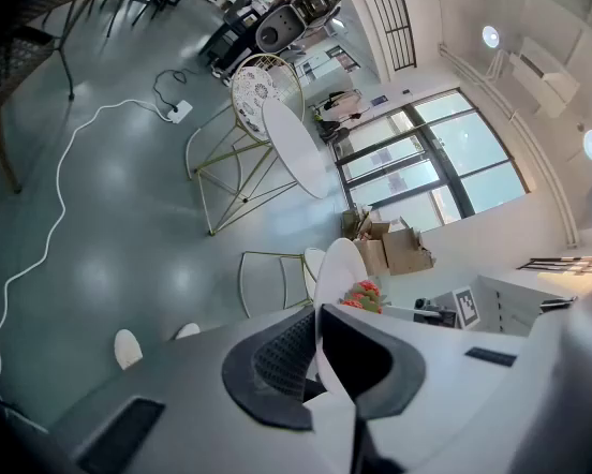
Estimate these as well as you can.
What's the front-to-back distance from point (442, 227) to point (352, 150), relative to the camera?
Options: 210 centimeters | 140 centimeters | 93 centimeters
140 centimeters
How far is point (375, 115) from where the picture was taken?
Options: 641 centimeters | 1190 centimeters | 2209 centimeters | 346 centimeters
346 centimeters
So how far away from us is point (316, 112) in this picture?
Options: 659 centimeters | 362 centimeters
362 centimeters
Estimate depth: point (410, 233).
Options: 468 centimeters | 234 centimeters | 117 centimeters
234 centimeters
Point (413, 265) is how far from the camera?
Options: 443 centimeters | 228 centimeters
228 centimeters
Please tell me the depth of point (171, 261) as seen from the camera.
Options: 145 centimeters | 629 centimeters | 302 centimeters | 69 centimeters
69 centimeters
